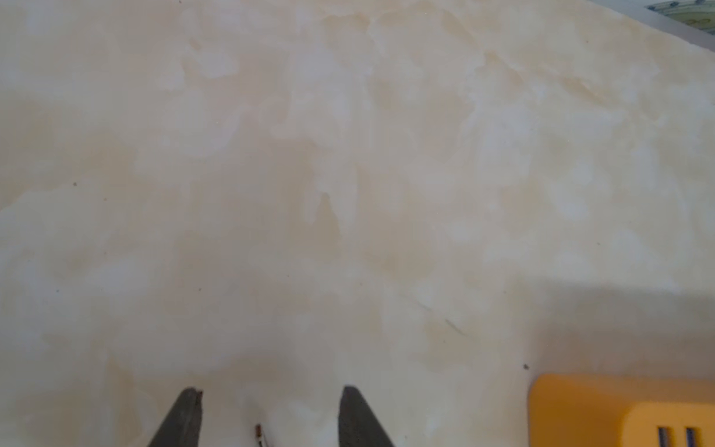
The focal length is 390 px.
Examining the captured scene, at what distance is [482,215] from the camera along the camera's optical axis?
157mm

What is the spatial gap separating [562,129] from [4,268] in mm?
202

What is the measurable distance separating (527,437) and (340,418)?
83 mm

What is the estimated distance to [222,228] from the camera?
0.118 meters

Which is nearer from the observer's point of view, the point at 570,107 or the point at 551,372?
the point at 551,372

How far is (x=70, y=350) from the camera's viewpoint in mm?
97

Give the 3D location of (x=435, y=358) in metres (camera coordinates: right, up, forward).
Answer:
(0.024, -0.041, 0.142)

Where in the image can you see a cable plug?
(264, 444)

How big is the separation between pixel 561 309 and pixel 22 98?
194 millimetres

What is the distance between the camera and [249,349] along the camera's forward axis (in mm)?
117

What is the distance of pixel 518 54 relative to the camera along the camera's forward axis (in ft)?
0.569

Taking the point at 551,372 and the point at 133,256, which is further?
the point at 551,372

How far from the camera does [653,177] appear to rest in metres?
0.191

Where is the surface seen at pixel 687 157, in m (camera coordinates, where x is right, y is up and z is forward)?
(0.136, 0.028, 0.201)

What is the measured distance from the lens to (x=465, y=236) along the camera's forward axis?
15.2 centimetres

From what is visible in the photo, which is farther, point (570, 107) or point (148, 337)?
point (570, 107)

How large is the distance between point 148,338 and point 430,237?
0.097m

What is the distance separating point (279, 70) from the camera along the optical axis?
131 millimetres
